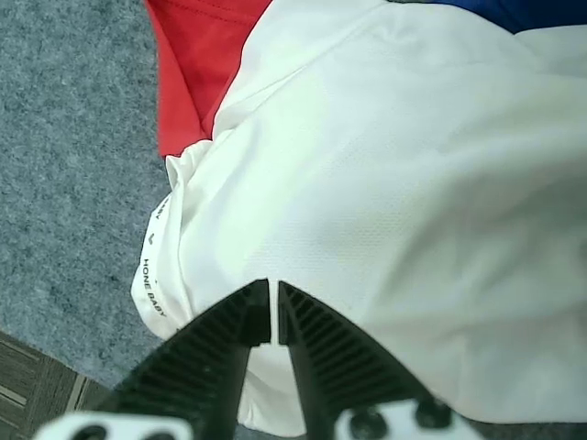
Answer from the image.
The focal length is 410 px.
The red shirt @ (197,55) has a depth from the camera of 22.7 centimeters.
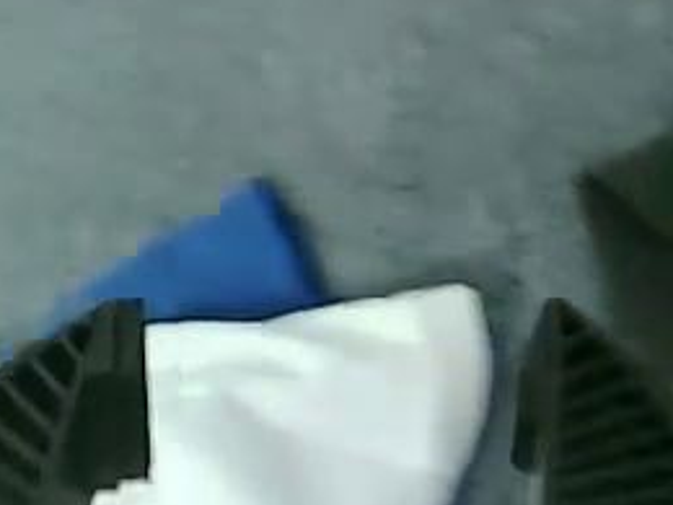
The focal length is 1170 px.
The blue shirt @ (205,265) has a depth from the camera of 32.7 centimeters.
